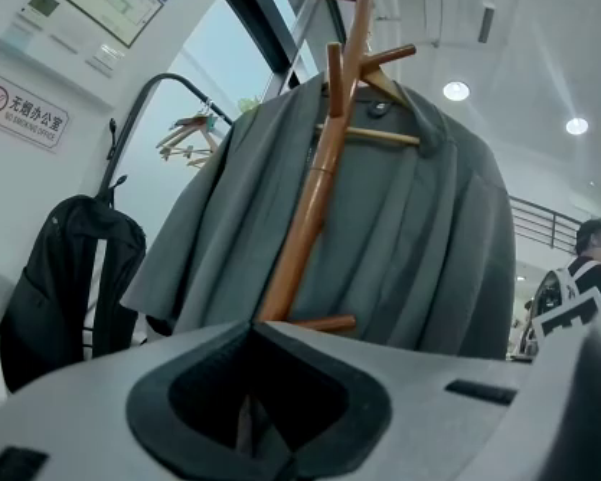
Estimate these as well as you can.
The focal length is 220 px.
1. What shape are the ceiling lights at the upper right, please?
Round
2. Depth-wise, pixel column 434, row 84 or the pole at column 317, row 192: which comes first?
the pole at column 317, row 192
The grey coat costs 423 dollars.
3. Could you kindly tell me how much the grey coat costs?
423 dollars
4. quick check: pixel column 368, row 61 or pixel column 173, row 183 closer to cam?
pixel column 368, row 61
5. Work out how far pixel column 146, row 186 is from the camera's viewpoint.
794 millimetres
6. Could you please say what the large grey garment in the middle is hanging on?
A wooden coat stand
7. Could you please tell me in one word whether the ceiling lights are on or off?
On
